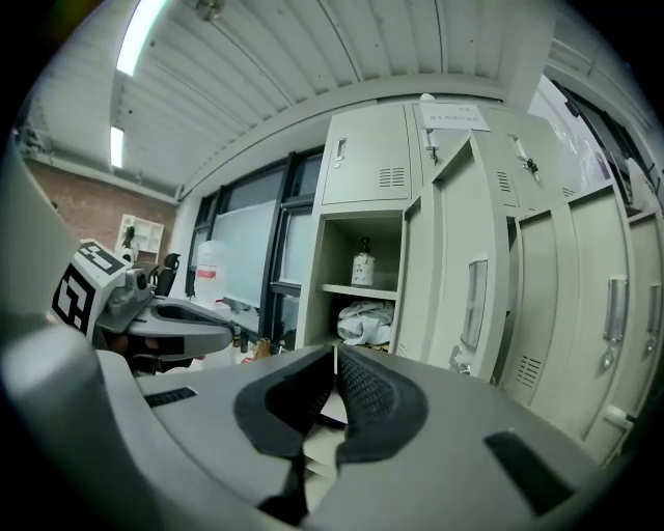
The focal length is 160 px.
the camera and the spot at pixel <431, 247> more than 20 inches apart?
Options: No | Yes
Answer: No
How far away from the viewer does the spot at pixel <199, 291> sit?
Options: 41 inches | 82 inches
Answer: 41 inches
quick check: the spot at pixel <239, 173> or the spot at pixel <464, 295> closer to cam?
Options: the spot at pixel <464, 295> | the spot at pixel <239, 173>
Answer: the spot at pixel <464, 295>
